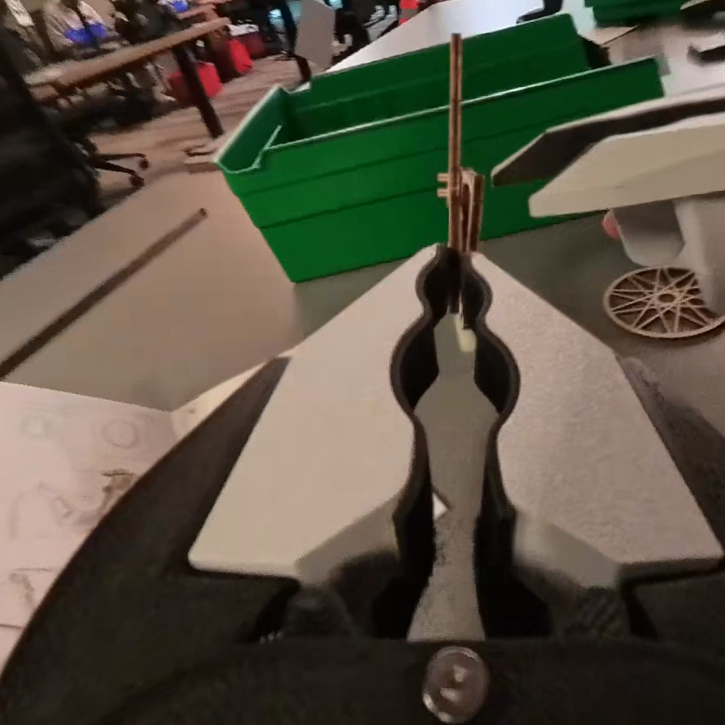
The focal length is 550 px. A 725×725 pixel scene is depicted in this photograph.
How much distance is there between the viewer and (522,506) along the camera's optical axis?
0.230ft

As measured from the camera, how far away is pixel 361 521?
0.236ft

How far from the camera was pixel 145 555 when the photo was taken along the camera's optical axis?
0.240 feet

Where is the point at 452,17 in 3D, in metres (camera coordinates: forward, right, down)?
(1.221, 0.226, -0.829)

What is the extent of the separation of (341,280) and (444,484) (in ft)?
0.672

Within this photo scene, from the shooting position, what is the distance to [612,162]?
0.126 metres

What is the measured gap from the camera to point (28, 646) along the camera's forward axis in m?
0.068

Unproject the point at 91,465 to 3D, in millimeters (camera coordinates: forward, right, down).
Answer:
(275, -113, 43)

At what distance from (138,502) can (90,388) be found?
34.4 cm

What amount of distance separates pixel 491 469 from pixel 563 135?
0.449ft

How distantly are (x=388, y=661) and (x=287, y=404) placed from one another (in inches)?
1.73

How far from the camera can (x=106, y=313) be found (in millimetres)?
478

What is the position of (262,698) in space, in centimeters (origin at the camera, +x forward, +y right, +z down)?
(5.5, -0.8, 2.9)

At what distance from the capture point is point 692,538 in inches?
2.47

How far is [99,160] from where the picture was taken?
3.433 meters

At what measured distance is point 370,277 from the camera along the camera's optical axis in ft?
1.298
